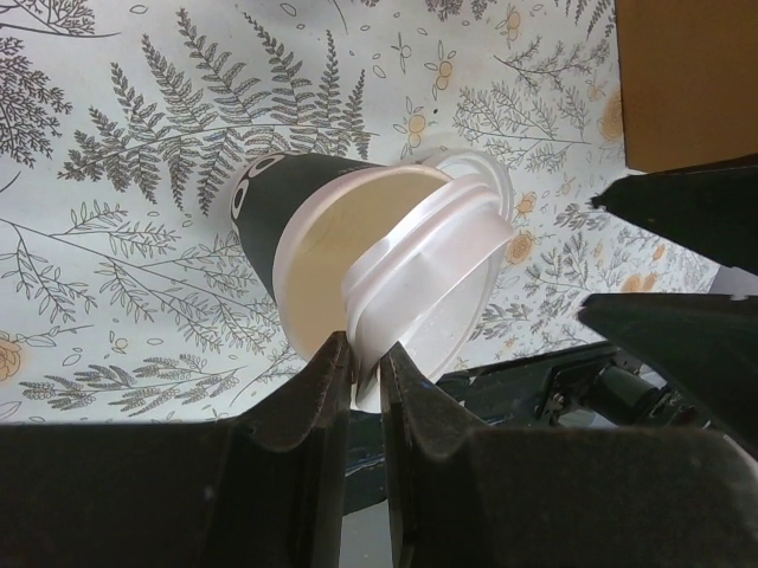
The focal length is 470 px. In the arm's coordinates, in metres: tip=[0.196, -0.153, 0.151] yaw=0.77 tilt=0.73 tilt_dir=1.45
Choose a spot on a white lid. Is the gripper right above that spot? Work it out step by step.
White lid: pixel (417, 290)
Going straight down, the gripper lands at: (326, 313)
Error right in the image ≈ 0.004 m
Error up in the image ≈ 0.026 m
Image right, in the arm's axes = (cos(yaw), sin(yaw)) = (cos(0.77), sin(0.77)) = (0.718, 0.696)
Image up, in the arm's axes = (-sin(yaw), cos(yaw)) = (-0.696, 0.718)
Move = error right · image right + error up · image up = 0.004 · (0.718, 0.696) + 0.026 · (-0.696, 0.718) = (-0.015, 0.021) m
Goal = tip + move = (0.196, -0.153) + (-0.015, 0.021) = (0.181, -0.132) m
Distance to move = √((-0.015)² + 0.021²) = 0.026 m
Lined up (within 0.02 m)? 0.026 ≥ 0.02, so no
